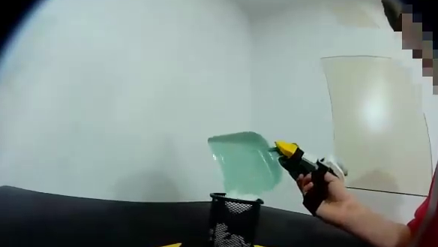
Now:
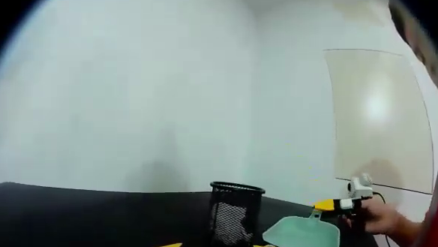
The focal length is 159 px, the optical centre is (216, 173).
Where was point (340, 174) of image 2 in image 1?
hidden
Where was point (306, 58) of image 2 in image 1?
[304, 67]
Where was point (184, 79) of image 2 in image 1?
[183, 89]
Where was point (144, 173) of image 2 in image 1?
[143, 182]
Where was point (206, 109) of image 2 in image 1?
[205, 119]
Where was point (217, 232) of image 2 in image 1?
[217, 242]
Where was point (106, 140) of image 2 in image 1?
[106, 148]
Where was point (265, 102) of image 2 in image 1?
[264, 111]
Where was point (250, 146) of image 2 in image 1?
hidden
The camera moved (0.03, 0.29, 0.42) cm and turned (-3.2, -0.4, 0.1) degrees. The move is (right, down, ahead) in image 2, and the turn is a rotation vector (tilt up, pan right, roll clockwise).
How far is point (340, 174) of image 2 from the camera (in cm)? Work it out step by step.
In image 1: hidden, so can't triangulate
Estimated depth: about 55.2 cm
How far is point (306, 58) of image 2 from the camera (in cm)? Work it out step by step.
In image 1: (304, 67)
Lens distortion: too large to triangulate
Estimated depth: about 61.7 cm
